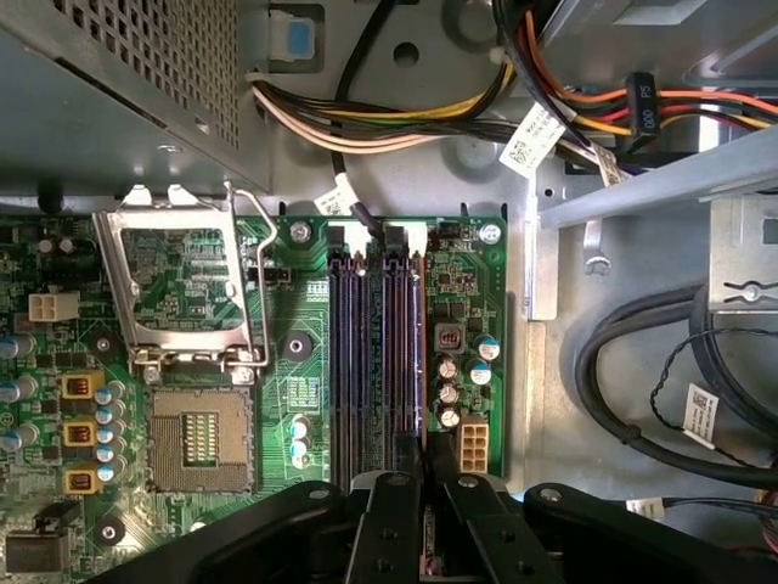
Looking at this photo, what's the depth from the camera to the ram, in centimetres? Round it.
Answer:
About 17 centimeters from the camera.
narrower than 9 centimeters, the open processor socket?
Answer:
yes
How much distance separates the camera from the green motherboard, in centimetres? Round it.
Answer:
The green motherboard sits about 19 centimeters away.
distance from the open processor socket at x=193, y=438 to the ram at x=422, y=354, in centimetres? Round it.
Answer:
Approximately 10 centimeters.
